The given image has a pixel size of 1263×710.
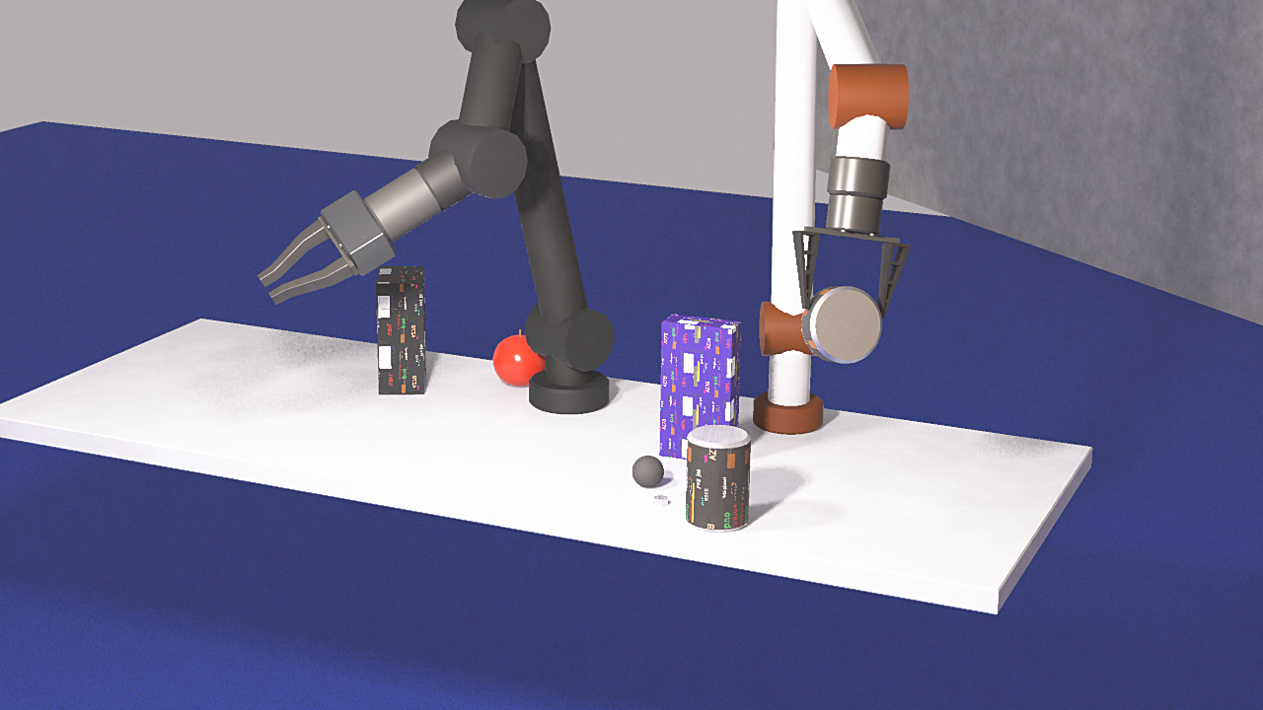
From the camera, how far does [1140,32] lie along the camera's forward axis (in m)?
6.15

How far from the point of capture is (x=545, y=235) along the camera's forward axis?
2.71 m

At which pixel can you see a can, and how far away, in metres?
[717,478], 2.365 metres

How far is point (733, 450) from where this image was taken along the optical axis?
92.86 inches

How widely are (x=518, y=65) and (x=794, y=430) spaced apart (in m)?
0.60

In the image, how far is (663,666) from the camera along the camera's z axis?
3675 mm

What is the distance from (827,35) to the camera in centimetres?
235.9

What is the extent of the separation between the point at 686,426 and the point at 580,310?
0.26 metres

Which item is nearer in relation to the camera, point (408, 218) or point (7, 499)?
point (408, 218)

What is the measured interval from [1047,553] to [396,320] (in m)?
1.86

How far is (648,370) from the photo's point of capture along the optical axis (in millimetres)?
5364

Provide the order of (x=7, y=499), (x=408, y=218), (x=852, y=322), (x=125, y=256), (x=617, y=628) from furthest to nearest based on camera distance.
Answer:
(x=125, y=256) > (x=7, y=499) > (x=617, y=628) > (x=408, y=218) > (x=852, y=322)

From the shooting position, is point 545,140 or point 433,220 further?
point 433,220

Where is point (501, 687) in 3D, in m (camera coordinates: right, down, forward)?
(-0.226, 0.580, 3.583)

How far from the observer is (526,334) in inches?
111.02

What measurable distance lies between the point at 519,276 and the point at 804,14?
3.67 metres

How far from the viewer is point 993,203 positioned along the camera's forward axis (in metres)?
6.89

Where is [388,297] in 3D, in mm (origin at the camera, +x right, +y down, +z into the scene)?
(-334, -79, 2821)
